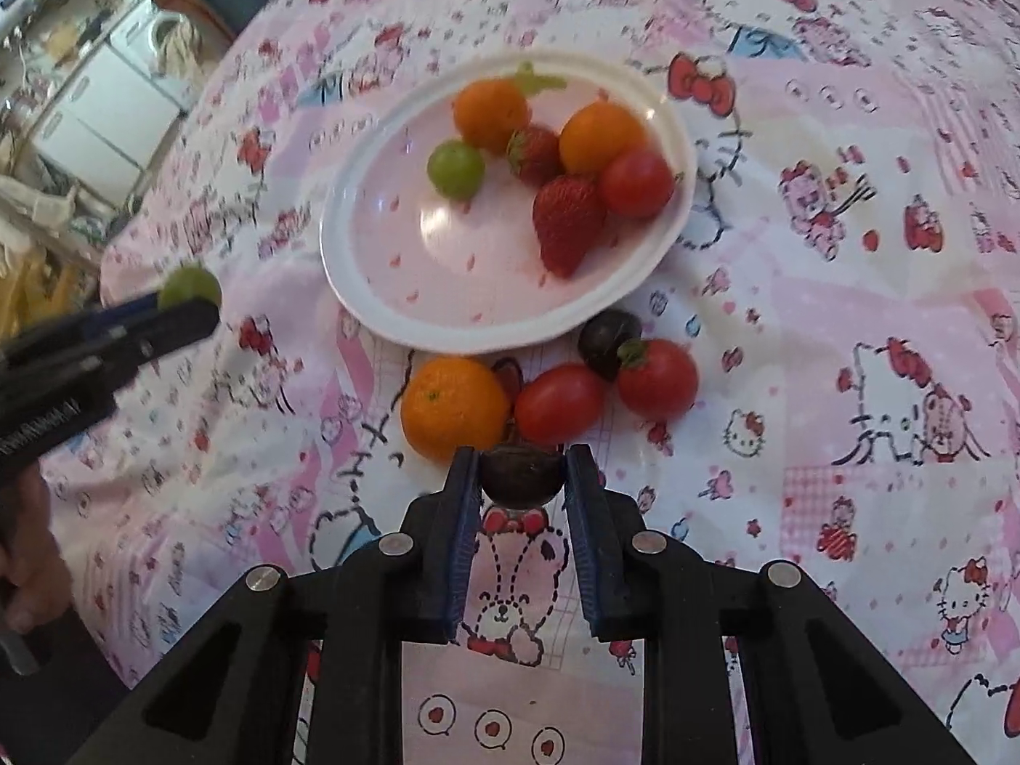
Operator: If you crop this photo from the bottom edge upward, is the small dark fruit at <522, 475> the last of the two to be cut away, compared with the red tomato at <636, 182>?
Robot: no
Operator: If the two objects were slid sideways until they lined up along the camera's line of sight, which would be blocked from view, the red tomato at <636, 182> or the small dark fruit at <522, 475>?
Robot: the red tomato
Operator: To reach the red tomato at <636, 182> starting at the green grape at <455, 170>, which would be the wrong way to move in the image, left or right?
Robot: left
Operator: If the red tomato at <636, 182> were nudged slightly to the left from the camera's view, would the red tomato at <636, 182> and the green grape at <455, 170> end up further apart or closer together?
Robot: closer together
Operator: If a banner gradually covered the image from the top down, which of the larger strawberry at <567, 221> or the small dark fruit at <522, 475> would be hidden first?
Robot: the larger strawberry
